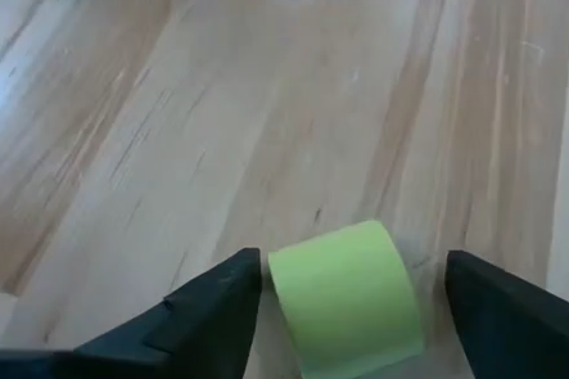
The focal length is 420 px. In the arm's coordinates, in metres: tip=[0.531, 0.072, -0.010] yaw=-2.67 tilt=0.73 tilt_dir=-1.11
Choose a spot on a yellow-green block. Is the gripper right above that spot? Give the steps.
Yellow-green block: pixel (344, 301)
Spot straight below the gripper: (361, 271)
Offset right in the image ≈ -0.005 m
Offset up in the image ≈ -0.010 m
Image right, in the arm's axes = (cos(yaw), sin(yaw)) = (cos(-2.67), sin(-2.67)) = (-0.891, -0.454)
Image up, in the arm's axes = (-sin(yaw), cos(yaw)) = (0.454, -0.891)
Move = offset right · image right + offset up · image up = -0.005 · (-0.891, -0.454) + (-0.010) · (0.454, -0.891) = (0.000, 0.011) m
New position = tip + move = (0.531, 0.072) + (0.000, 0.011) = (0.531, 0.083) m
Length of the move = √(0.000² + 0.011²) = 0.011 m
Lined up (within 0.02 m)? 0.011 < 0.02, so yes
